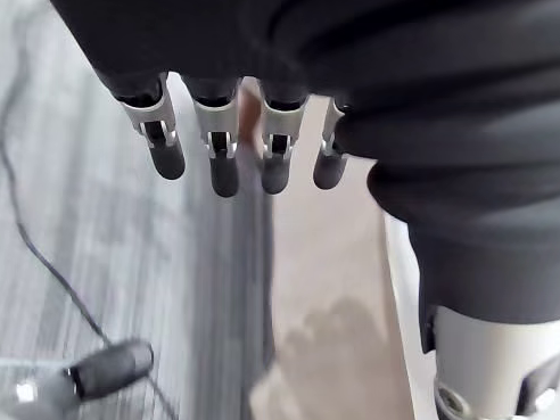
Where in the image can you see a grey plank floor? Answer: x=64, y=211
